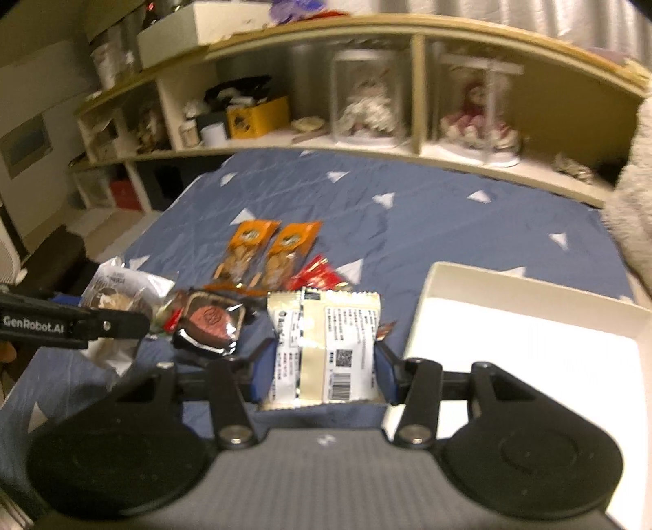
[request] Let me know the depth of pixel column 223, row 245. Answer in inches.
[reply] Depth: 17 inches.
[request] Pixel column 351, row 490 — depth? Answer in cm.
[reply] Roughly 4 centimetres from the viewpoint.
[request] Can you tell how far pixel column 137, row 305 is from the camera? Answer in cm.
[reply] Pixel column 137, row 305 sits about 17 centimetres away.
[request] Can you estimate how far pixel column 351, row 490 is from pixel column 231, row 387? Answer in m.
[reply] 0.05 metres
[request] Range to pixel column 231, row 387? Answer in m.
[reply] 0.08 metres.
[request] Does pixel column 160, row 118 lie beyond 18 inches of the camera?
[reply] Yes.
